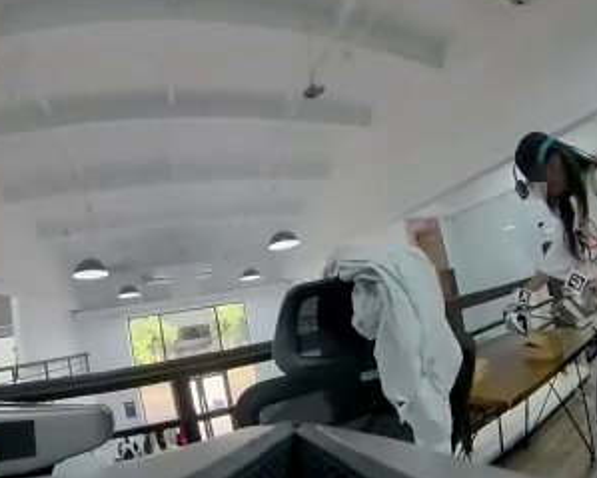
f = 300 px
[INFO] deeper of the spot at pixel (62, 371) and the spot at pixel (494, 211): the spot at pixel (62, 371)
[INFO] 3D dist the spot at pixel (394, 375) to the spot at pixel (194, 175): 5.1 m
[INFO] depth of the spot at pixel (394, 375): 0.4 m
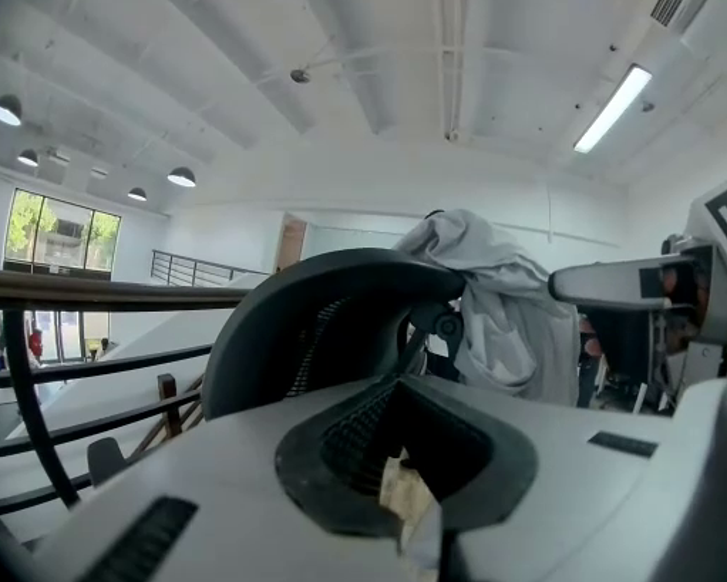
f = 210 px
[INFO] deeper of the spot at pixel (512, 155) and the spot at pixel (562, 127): the spot at pixel (512, 155)
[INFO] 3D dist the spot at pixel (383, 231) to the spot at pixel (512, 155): 2.9 m
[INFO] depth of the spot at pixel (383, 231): 4.5 m
